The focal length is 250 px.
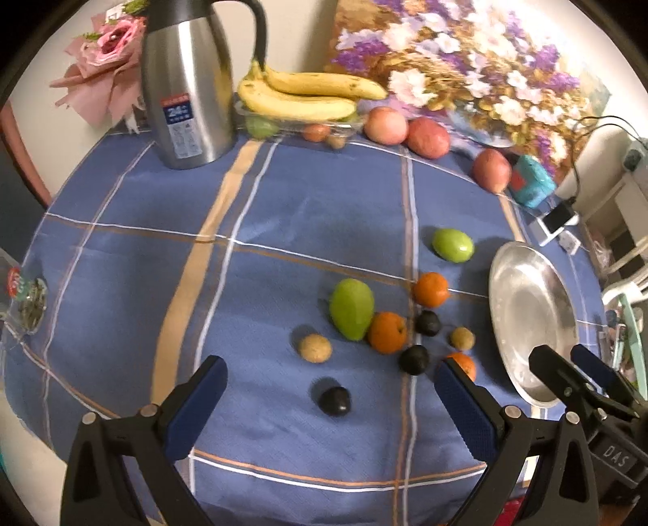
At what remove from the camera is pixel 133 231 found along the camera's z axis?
0.228 m

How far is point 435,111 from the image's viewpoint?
33.1cm

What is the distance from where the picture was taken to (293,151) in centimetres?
30.9

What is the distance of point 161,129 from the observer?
211 millimetres

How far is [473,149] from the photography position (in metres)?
0.374

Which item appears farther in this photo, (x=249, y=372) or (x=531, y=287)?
(x=531, y=287)

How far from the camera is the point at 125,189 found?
0.818 feet

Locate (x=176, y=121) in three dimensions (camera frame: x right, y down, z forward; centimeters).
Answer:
(-17.9, -19.3, 20.5)

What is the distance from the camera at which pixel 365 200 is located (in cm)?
28.9

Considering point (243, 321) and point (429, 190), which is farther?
point (429, 190)

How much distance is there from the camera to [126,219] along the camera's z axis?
0.762ft

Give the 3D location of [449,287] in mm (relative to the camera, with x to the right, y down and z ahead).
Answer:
(139, 4, 259)

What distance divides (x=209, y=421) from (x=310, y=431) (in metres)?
0.088

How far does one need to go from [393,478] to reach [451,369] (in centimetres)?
16.3

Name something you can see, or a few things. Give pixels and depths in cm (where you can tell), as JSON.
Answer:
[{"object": "green mango", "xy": [351, 308], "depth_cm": 20.1}, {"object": "empty steel bowl", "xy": [531, 323], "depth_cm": 26.2}, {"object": "round green fruit", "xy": [453, 244], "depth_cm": 25.0}, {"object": "steel kettle", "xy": [188, 87]}, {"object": "clear tray", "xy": [289, 126]}]

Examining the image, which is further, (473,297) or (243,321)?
(473,297)

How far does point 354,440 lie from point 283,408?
0.067 m

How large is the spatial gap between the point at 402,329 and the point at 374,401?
69 mm
